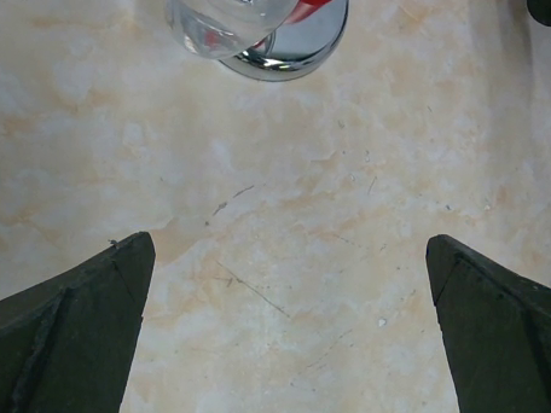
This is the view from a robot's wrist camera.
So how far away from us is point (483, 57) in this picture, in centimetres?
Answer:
The camera is 48.5 centimetres from point (483, 57).
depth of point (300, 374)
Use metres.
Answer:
About 0.378 metres from the camera.
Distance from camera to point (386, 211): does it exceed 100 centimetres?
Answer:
No.
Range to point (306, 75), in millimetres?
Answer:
I'd estimate 394 millimetres.
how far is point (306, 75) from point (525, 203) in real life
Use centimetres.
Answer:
Best guess: 28.7 centimetres.
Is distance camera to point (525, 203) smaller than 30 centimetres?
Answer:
No.
